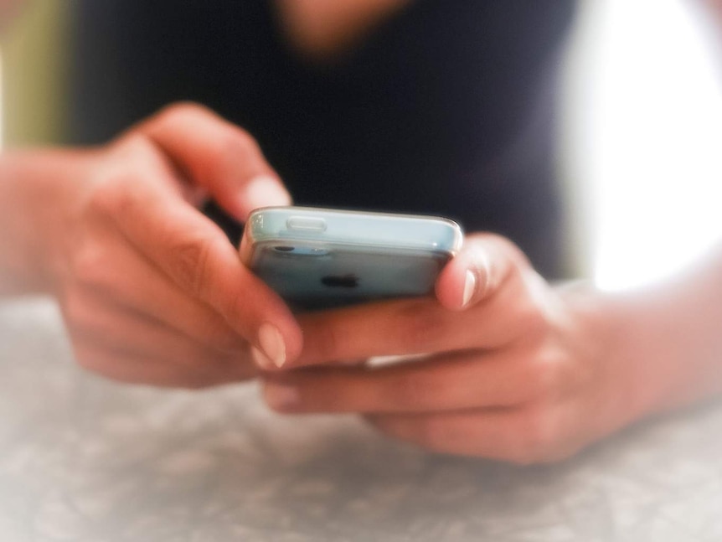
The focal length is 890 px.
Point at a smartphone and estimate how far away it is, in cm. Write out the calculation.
Location: (346, 254)
Endpoints: (240, 252), (453, 255)
Size in the image = √((453 - 240)² + (255 - 252)²) = 213 px
True size ≈ 5.9 cm
Distance = focal length × true size / size in the image = 890 × 5.9 / 213 = 24.7 cm
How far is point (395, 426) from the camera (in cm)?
32.0
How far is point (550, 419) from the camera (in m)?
0.314
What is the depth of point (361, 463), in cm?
32.1
